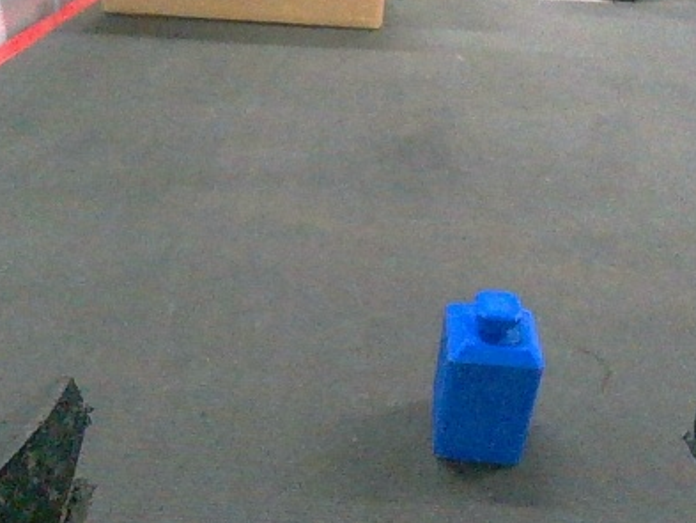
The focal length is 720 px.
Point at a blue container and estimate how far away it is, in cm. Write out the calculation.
Position in the image: (489, 360)
Endpoints: (438, 370), (538, 384)
Span in pixels = √((538 − 438)² + (384 − 370)²) = 101 px
True span ≈ 4.8 cm
Distance = focal length × true span / span in pixels = 720 × 4.8 / 101 = 34.2 cm
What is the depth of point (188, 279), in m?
0.52
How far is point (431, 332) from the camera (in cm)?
47.3
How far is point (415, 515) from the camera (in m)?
0.35
